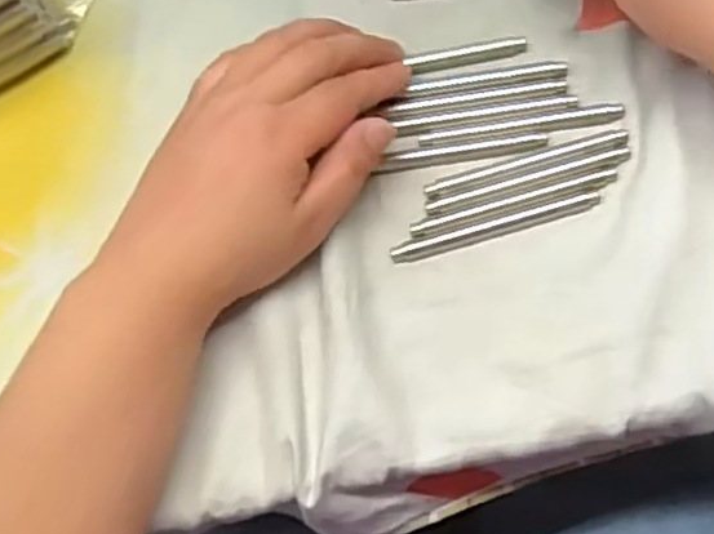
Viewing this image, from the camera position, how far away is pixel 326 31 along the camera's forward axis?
368mm

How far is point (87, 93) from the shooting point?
1.400ft

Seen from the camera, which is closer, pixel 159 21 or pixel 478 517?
pixel 159 21

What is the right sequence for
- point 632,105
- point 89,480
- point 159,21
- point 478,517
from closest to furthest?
1. point 89,480
2. point 632,105
3. point 159,21
4. point 478,517

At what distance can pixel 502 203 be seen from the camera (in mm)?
371

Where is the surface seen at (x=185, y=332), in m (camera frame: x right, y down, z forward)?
(-0.062, 0.024, 0.347)

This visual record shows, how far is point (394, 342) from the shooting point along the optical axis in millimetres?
360

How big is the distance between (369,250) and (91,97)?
0.155m

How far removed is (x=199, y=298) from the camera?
1.126ft

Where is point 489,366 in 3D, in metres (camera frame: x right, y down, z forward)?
(0.056, 0.042, 0.354)

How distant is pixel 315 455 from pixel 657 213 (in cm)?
17.5

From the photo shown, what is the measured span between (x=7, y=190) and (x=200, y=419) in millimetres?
143

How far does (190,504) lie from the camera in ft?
1.192

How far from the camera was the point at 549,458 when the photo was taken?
1.294 ft

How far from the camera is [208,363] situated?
371mm

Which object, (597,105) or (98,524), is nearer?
(98,524)

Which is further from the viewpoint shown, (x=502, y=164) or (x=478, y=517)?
(x=478, y=517)

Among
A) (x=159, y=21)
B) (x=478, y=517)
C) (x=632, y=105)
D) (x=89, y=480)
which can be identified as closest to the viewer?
(x=89, y=480)

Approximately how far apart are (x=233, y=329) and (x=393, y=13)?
0.542ft

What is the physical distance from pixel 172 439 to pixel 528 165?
0.183 metres

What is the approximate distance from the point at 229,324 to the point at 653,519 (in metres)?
0.288

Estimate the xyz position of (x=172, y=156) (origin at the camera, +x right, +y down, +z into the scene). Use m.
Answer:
(-0.071, -0.045, 0.359)

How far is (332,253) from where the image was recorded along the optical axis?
373 mm
